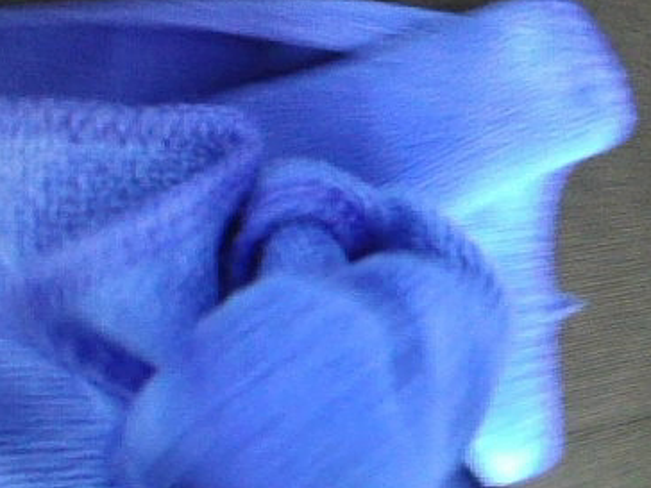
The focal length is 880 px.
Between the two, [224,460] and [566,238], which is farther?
[566,238]

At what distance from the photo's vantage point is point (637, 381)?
10.15 inches

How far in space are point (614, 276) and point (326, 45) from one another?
0.370 ft

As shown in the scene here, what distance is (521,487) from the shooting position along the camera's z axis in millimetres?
249

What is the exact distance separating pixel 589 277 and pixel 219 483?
0.602 feet

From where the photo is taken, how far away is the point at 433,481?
87 mm

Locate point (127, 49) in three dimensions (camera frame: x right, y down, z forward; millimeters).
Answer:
(-40, -40, 181)

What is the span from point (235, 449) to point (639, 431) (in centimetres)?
20.9

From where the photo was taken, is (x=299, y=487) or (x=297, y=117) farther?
(x=297, y=117)

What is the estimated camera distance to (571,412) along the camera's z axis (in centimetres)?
25.1

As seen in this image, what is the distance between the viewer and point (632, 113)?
0.788 feet

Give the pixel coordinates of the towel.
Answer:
(326, 413)

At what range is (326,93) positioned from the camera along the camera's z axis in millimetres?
182

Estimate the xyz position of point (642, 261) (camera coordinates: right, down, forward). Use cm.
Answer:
(9.0, 0.5, 25.1)

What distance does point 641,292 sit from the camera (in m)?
0.25

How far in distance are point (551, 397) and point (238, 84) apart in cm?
12.6

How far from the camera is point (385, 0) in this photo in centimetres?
21.1

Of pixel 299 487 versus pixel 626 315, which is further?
pixel 626 315
